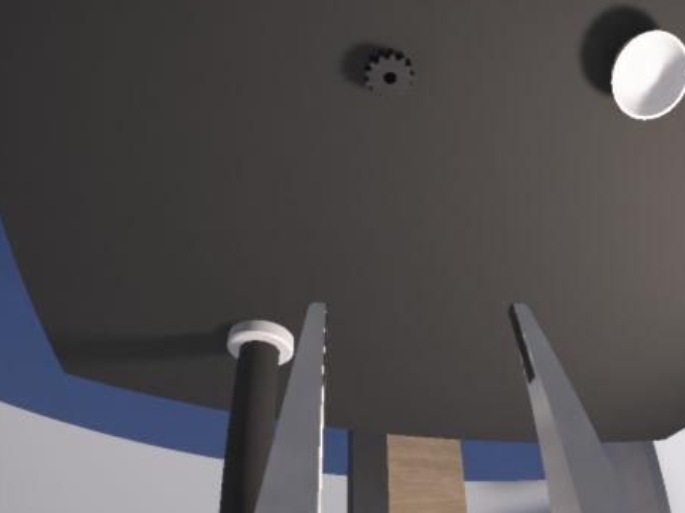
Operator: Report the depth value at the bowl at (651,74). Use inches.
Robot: Roughly 11.2in.
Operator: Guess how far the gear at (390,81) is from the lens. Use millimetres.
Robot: Roughly 306mm.
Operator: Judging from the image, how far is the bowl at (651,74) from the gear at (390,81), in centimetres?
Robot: Roughly 23.1cm.
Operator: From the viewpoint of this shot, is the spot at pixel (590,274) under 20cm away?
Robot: No.
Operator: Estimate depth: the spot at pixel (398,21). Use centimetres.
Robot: Roughly 28.2cm.
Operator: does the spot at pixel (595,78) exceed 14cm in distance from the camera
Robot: Yes.
